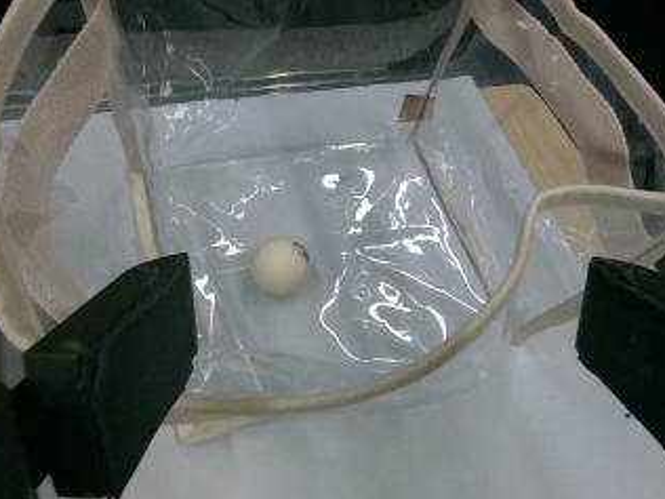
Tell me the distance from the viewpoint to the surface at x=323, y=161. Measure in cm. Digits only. 39.6
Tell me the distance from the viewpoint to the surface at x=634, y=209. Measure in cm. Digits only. 15.7
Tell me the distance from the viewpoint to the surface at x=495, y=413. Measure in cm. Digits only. 31.2
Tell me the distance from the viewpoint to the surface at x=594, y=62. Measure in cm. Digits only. 19.1
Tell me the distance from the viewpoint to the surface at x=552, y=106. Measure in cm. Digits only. 24.4
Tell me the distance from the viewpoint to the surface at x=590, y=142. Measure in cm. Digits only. 22.5
